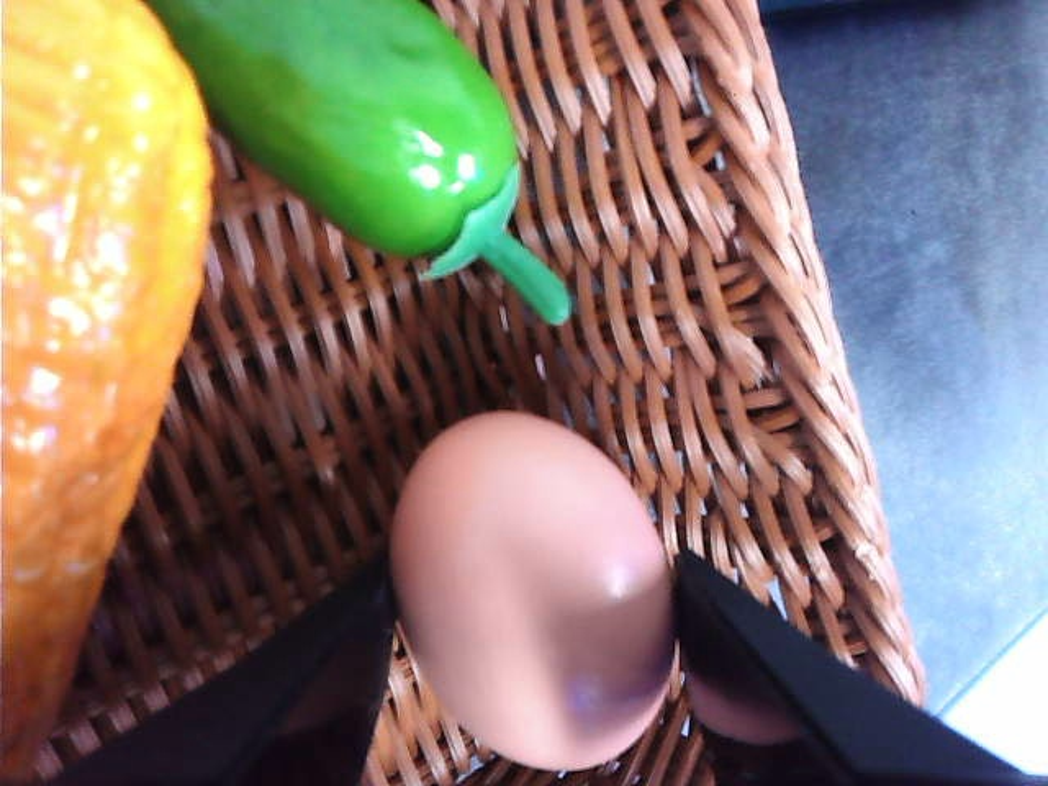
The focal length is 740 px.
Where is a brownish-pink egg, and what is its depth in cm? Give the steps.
Position in the image: (529, 560)
Endpoints: (401, 618), (667, 563)
Size in pixels = √((667 - 401)² + (618 - 563)²) = 272 px
Physical size ≈ 4.0 cm
Depth = focal length · physical size / size in pixels = 740 · 4.0 / 272 = 10.9 cm
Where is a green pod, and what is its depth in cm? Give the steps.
Position in the image: (357, 99)
Endpoints: (319, 208), (453, 36)
Size in pixels = √((453 - 319)² + (208 - 36)²) = 218 px
Physical size ≈ 3.0 cm
Depth = focal length · physical size / size in pixels = 740 · 3.0 / 218 = 10.2 cm
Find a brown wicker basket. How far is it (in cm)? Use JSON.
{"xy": [696, 364], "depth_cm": 12.3}
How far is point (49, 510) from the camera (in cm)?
7.4
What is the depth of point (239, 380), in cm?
12.2
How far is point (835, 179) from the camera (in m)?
0.211
